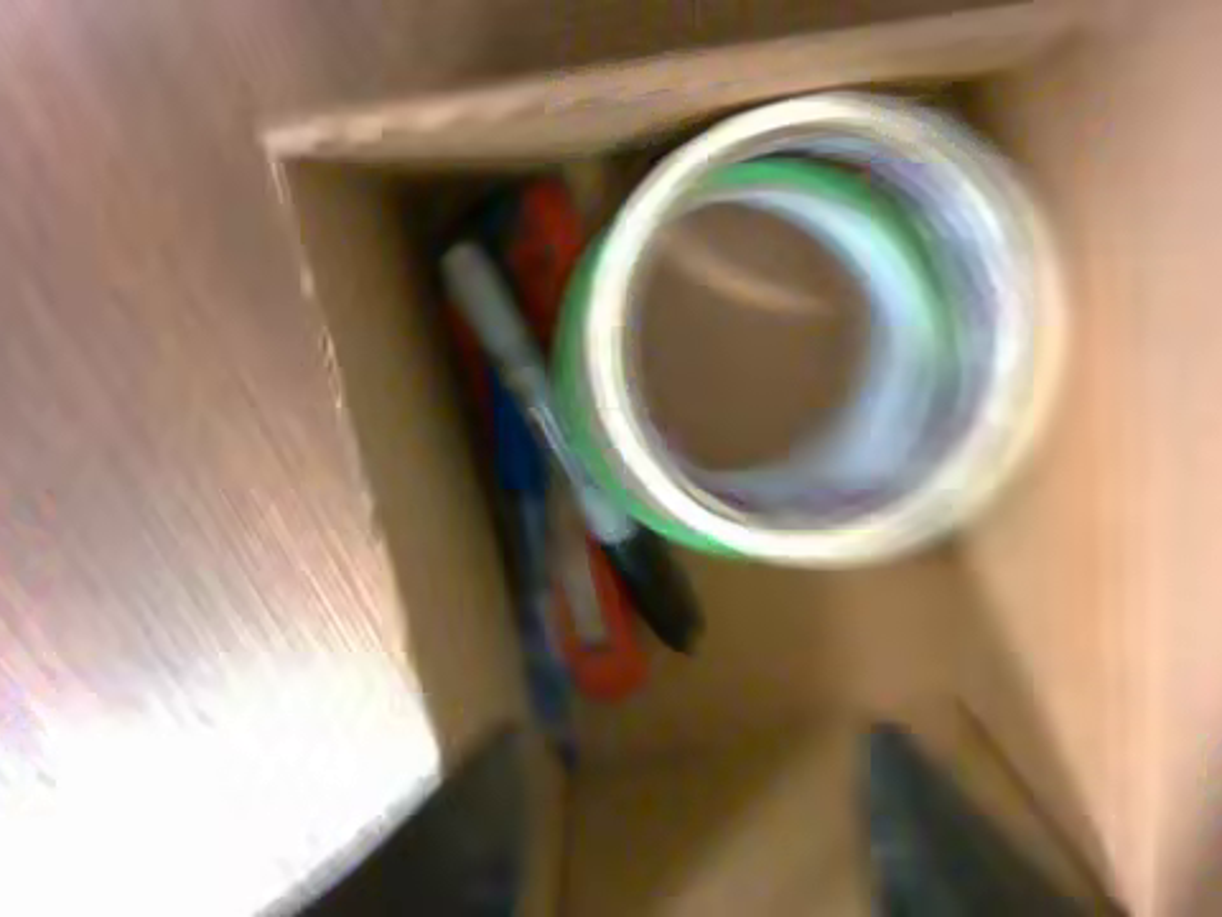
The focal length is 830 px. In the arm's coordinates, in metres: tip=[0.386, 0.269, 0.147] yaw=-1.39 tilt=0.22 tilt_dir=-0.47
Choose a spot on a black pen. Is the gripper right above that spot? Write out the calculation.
Black pen: at (655, 589)
Spot straight below the gripper: (632, 442)
Gap right in the picture: about 0.006 m
Gap up in the picture: about -0.045 m
Picture right, in the arm's axes = (cos(yaw), sin(yaw)) = (cos(-1.39), sin(-1.39)) = (0.180, -0.984)
Picture up, in the arm's axes = (-sin(yaw), cos(yaw)) = (0.984, 0.180)
Move = gap right * picture right + gap up * picture up = 0.006 * (0.180, -0.984) + (-0.045) * (0.984, 0.180) = (-0.043, -0.014) m
New position = tip + move = (0.386, 0.269) + (-0.043, -0.014) = (0.343, 0.255) m
Length of the move = sqrt((-0.043)^2 + (-0.014)^2) = 0.045 m
Lined up (within 0.02 m)? 0.045 >= 0.02, so no
